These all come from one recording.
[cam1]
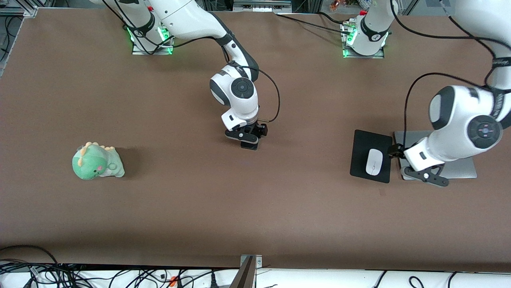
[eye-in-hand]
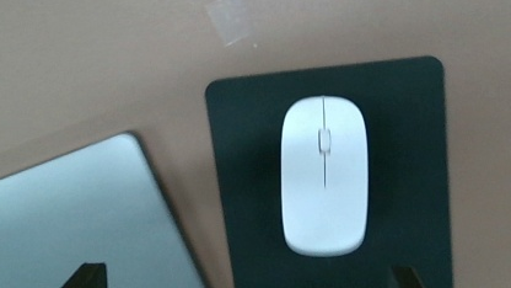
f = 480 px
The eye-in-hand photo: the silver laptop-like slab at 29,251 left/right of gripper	left
